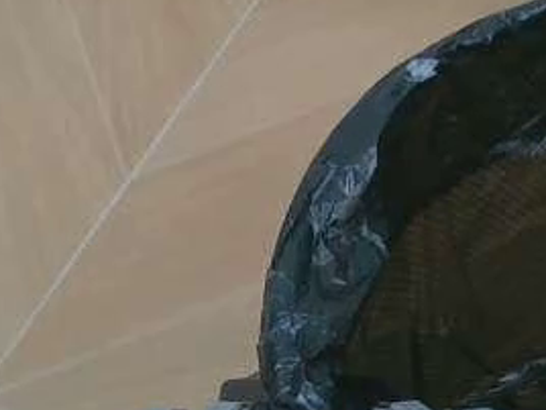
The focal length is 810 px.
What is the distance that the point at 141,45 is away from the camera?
2.321 feet

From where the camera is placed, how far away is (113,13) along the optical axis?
74.7cm

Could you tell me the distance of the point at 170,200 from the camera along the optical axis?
58.0cm

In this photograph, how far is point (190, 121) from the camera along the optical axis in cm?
63.1

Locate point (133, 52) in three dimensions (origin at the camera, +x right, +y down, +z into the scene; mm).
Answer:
(-123, -134, 703)

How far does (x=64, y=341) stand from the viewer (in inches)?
20.22

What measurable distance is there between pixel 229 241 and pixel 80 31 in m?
0.30

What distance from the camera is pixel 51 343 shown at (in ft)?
1.69

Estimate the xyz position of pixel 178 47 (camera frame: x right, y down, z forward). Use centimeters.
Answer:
(-8.3, -13.6, 69.8)

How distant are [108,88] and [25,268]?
186 mm

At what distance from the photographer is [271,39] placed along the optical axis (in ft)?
2.25

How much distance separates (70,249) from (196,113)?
0.15m

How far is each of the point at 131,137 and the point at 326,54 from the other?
17.4cm

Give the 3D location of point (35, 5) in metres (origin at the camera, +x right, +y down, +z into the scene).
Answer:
(-0.231, -0.194, 0.775)

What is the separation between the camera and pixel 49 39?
733mm

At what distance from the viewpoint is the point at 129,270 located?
543mm
